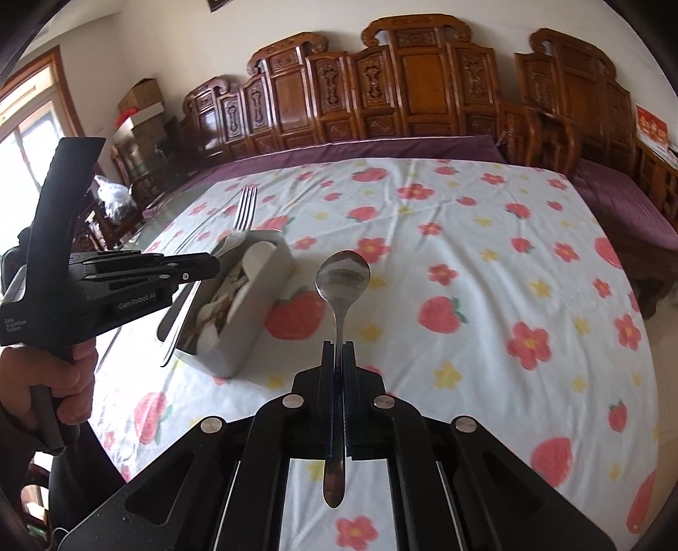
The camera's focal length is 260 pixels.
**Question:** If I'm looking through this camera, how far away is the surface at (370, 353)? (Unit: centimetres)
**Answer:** 25.5

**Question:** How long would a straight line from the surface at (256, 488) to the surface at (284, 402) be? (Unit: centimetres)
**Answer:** 3.5

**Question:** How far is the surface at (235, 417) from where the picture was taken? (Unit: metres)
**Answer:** 0.233

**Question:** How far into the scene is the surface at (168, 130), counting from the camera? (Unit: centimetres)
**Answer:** 149.3

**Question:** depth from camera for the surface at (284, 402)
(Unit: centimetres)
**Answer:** 7.7

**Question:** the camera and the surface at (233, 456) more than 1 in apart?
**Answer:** Yes.

